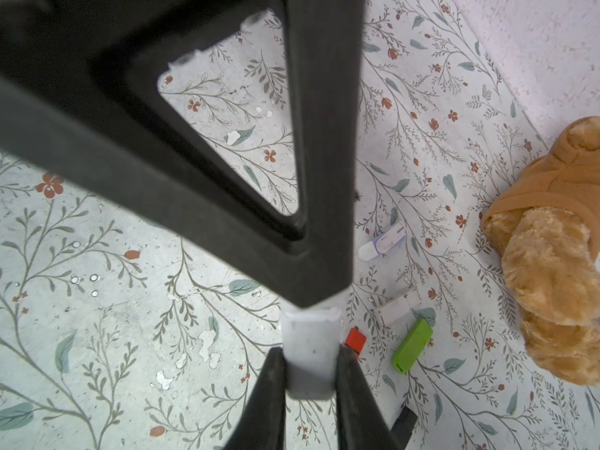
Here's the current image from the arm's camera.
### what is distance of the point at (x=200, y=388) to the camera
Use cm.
Approx. 21.8 cm

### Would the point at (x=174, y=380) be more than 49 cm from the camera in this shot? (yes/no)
No

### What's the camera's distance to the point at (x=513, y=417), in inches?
Approx. 11.4 in

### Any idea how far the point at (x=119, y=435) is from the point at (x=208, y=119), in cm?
Approx. 25.9 cm

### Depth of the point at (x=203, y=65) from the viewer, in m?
Approx. 0.264 m

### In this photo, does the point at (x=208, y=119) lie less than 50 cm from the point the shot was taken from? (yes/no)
Yes

